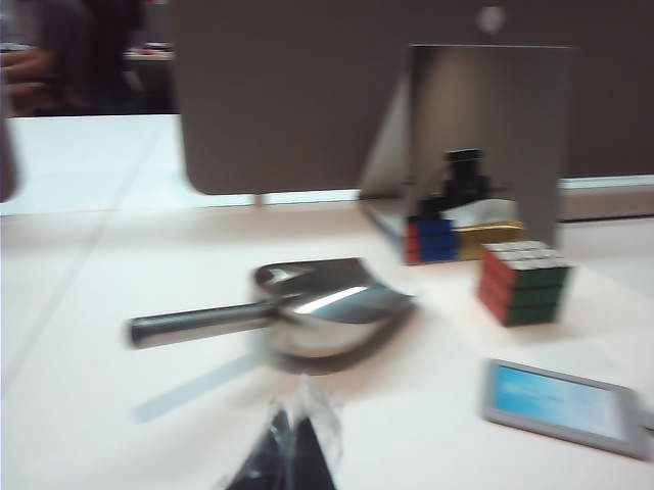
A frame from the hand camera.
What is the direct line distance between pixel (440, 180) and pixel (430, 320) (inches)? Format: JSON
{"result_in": 6.7}
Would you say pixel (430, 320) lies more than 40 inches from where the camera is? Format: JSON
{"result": false}
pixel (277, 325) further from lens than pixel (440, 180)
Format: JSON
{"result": false}
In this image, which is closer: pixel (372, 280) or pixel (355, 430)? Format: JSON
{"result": "pixel (355, 430)"}
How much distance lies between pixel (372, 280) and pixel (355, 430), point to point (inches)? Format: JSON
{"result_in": 7.4}
